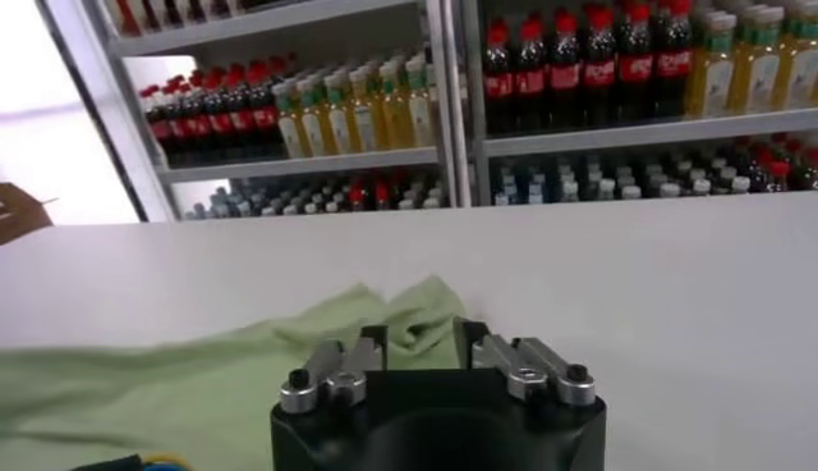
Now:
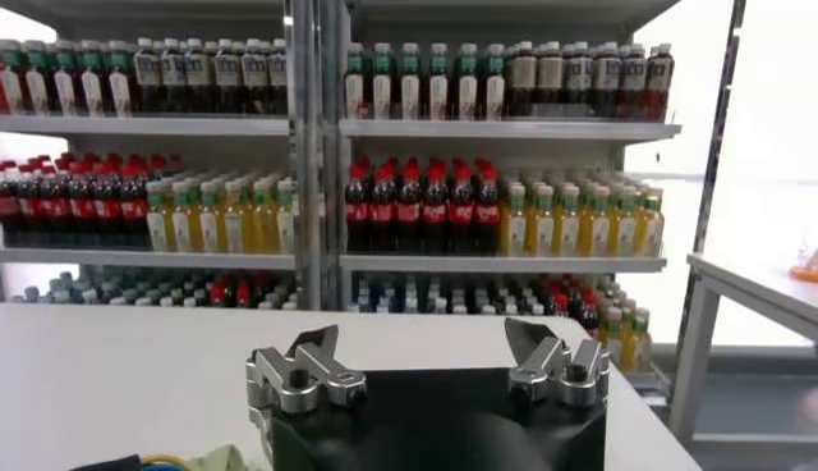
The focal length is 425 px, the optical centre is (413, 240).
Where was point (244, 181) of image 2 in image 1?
[368, 68]
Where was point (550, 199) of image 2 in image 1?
[777, 27]
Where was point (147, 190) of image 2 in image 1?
[274, 94]
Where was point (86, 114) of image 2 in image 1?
[203, 20]
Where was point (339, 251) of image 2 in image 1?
[479, 136]
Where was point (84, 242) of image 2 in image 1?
[229, 156]
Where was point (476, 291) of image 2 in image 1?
[647, 167]
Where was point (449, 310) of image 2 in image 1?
[617, 193]
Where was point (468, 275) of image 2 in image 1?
[633, 149]
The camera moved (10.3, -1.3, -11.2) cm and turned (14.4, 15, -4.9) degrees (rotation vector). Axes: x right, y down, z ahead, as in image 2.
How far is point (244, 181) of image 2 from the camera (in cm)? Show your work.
Match in image 1: (368, 68)
Lens distortion: small
Without the rotation = (368, 68) rotated by (-14.4, -15, 4.9) degrees = (267, 169)
Disparity in x = 267 - 244 = 23 px
Pixels from centre = 267 - 413 = -146 px
Depth = (focal length * move right - pixels from centre * move ahead) / disparity = (425 * 10.3 - (-146) * (-11.2)) / 23 = (4377.5 - 1635.2) / 23 = 2742.3 / 23 = 119.2 cm
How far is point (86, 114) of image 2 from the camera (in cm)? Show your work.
Match in image 1: (203, 20)
Lens distortion: small
Without the rotation = (203, 20) rotated by (-14.4, -15, 4.9) degrees = (92, 95)
Disparity in y = 95 - 114 = -19 px
Pixels from centre = 95 - 240 = -145 px
Depth = (focal length * move down - pixels from centre * move ahead) / disparity = (425 * (-1.3) - (-145) * (-11.2)) / (-19) = (-552.5 - 1624) / (-19) = -2176.5 / (-19) = 114.6 cm
